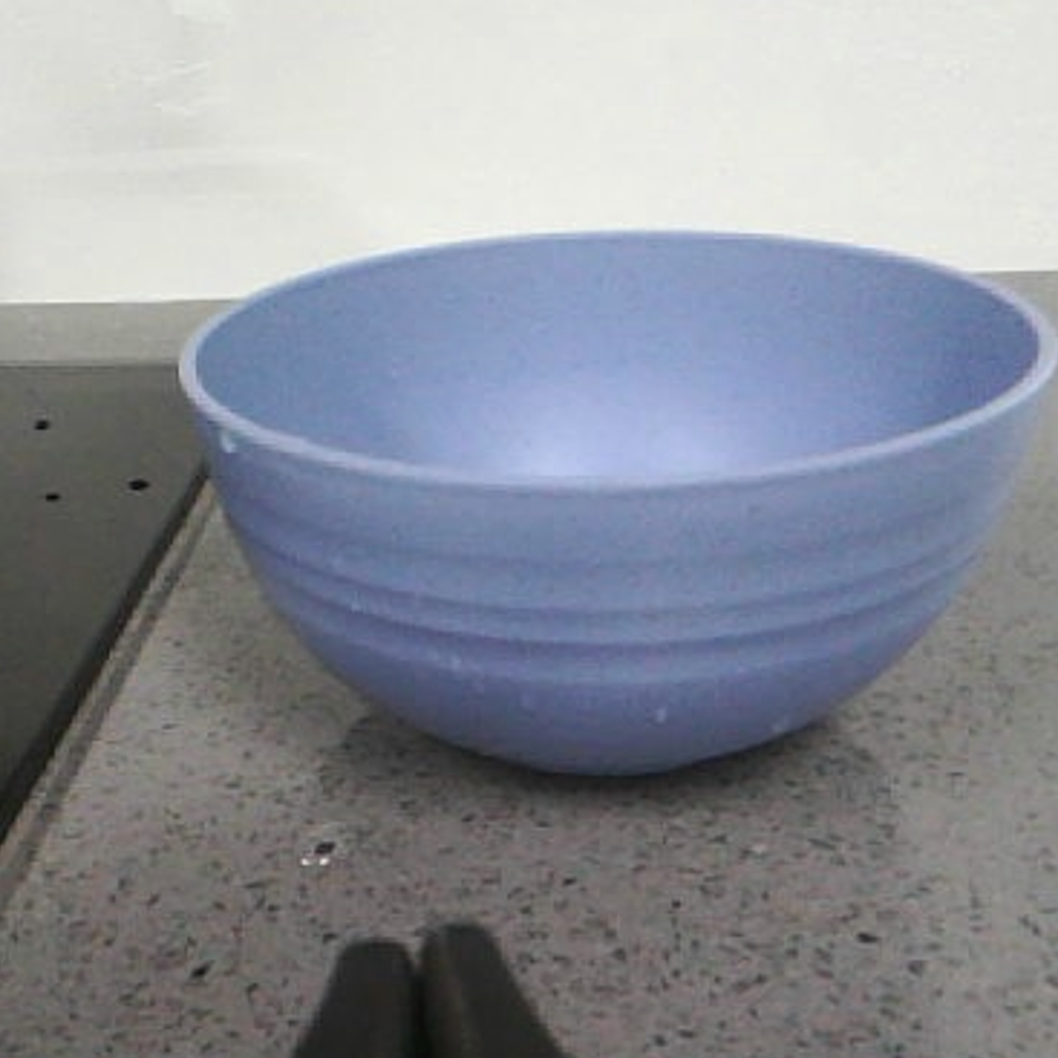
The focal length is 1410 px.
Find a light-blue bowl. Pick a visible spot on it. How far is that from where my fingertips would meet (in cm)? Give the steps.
Where the fingertips would meet: pixel (435, 1036), depth ≈ 11.7 cm
Light-blue bowl: pixel (618, 482), depth ≈ 19.2 cm
Forward = object depth − fingertip depth = 19.2 − 11.7 = 7.5 cm
Right of the fingertips ≈ 2.5 cm
Down from the fingertips ≈ -5.5 cm
Total distance = √(forward² + right² + down²) = √(7.5² + 2.5² + (-5.5)²) = 9.6 cm
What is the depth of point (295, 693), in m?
0.29
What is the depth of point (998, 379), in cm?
25.7
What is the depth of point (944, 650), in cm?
29.4
